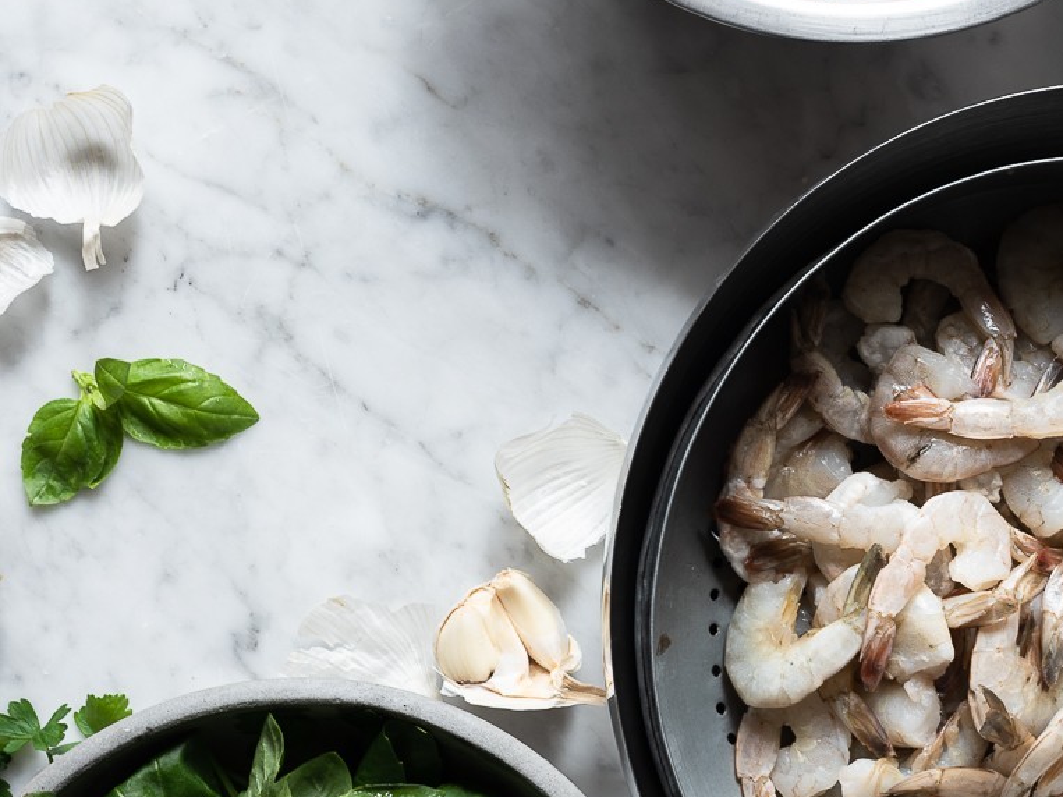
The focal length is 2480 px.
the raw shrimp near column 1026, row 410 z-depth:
0.639 metres
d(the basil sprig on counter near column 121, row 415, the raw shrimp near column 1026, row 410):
0.253 metres
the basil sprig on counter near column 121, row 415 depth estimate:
0.698 metres
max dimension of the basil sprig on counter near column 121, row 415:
0.063 metres
